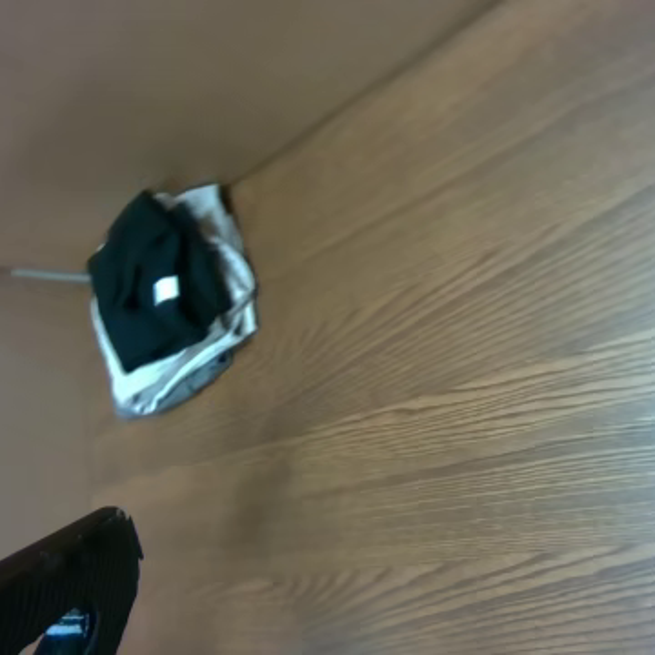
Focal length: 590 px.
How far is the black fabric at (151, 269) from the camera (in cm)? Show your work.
Real size: about 19.3 cm
Edge pixels: (125, 207), (183, 347)
Apparent size = sqrt((183 - 125)^2 + (347 - 207)^2) = 152 px
Depth = focal length * real size / apparent size = 590 * 19.3 / 152 = 74.9 cm
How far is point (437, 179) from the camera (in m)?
0.635
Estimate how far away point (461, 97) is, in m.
0.629
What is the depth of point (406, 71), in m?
0.682
